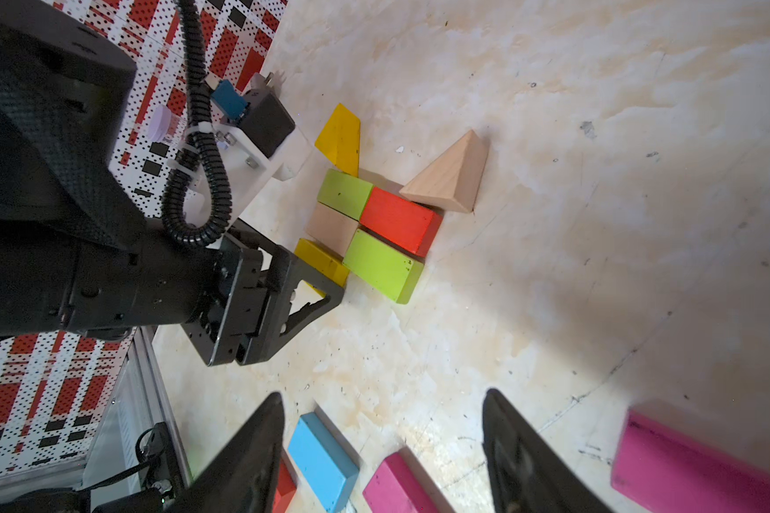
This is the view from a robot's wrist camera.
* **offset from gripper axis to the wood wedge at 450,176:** 1.7 inches right; 1.7 inches up.
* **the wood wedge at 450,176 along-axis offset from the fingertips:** 4.4 inches.
